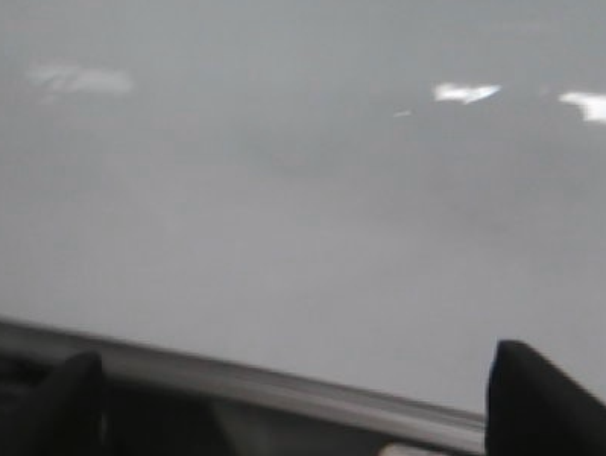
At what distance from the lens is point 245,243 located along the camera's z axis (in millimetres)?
340

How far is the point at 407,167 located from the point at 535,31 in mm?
73

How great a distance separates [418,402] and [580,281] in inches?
3.52

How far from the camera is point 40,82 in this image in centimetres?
34.6

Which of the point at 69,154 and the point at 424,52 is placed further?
the point at 69,154

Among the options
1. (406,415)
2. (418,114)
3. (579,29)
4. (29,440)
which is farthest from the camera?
(406,415)

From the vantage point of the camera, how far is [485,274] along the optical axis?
314 mm

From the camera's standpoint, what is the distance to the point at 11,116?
13.96 inches

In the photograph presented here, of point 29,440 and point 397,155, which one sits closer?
point 29,440

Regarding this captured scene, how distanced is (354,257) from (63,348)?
16.2 cm

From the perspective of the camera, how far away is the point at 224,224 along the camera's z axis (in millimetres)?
340

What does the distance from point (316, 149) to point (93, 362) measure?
220mm

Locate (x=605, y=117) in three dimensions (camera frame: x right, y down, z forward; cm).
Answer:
(11.6, -4.2, 28.6)

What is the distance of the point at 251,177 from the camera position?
33.1 centimetres

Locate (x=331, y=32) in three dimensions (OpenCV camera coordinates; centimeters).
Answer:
(1.2, -8.1, 30.5)

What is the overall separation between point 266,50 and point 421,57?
66 millimetres

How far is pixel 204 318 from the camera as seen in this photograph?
356 millimetres

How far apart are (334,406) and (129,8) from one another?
0.202 metres

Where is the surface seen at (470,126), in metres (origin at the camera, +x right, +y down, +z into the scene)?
(0.068, -0.041, 0.300)

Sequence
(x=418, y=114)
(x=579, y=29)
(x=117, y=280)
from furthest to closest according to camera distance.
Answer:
(x=117, y=280) > (x=418, y=114) > (x=579, y=29)

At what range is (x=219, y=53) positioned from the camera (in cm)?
32.0

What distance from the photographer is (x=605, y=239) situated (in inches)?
11.72
